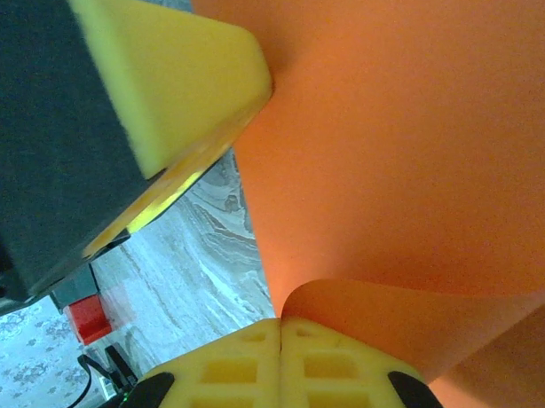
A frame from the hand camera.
Looking at point [510, 327] and point [267, 44], the camera sits closer to point [510, 327].
As the crow flies, point [140, 271] to point [258, 333] is 193mm.
Between point [264, 333] and point [315, 253], the one more in the foreground is point [264, 333].
